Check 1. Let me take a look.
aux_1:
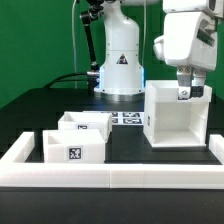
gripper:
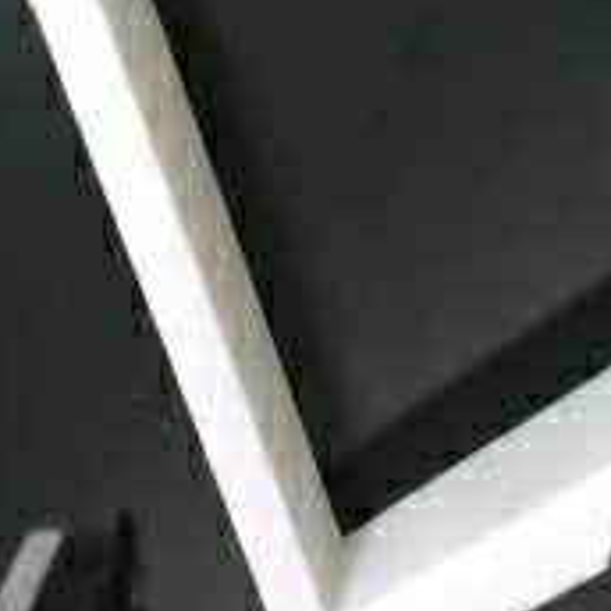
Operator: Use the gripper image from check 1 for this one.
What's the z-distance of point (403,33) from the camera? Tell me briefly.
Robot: Roughly 18.2 cm.
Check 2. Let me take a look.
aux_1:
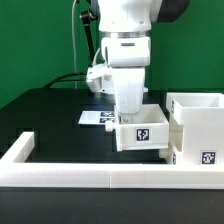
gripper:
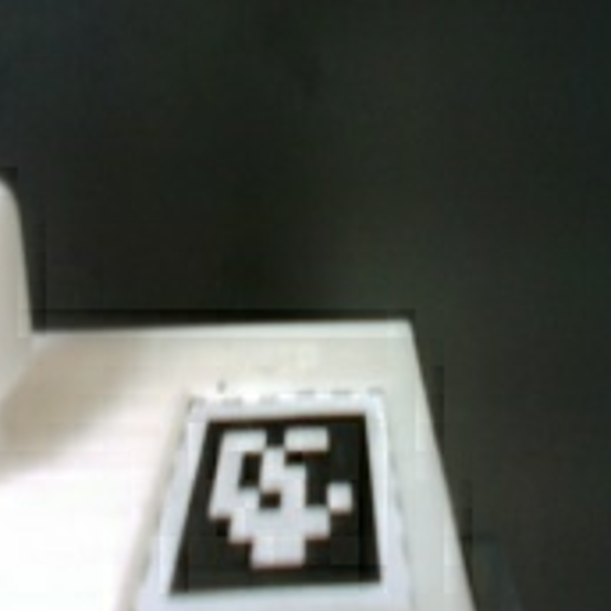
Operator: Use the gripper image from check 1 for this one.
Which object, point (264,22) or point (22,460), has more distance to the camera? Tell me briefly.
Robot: It would be point (22,460).
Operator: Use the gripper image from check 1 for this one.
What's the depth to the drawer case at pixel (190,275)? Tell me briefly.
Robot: Approximately 18.6 cm.
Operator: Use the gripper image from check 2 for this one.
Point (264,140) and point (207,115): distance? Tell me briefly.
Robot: My estimate is 1.3 cm.
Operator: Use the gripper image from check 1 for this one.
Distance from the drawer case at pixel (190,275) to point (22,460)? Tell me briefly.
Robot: roughly 12.1 cm
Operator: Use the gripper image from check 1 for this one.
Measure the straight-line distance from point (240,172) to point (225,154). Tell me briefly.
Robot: I'd say 0.6 cm.
